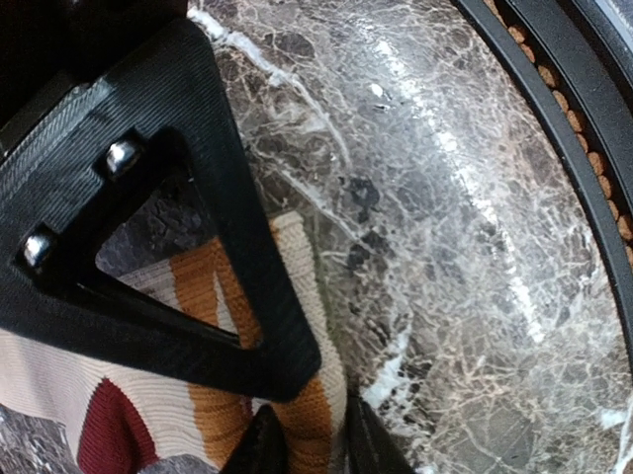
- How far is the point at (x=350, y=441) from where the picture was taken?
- About 0.086 m from the camera.
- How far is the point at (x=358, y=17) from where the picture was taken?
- About 0.096 m from the camera.
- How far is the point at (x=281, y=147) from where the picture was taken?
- About 0.102 m from the camera.
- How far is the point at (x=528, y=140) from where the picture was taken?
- About 0.085 m from the camera.
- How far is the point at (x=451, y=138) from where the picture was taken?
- About 0.091 m from the camera.
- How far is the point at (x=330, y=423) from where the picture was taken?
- About 0.084 m from the camera.
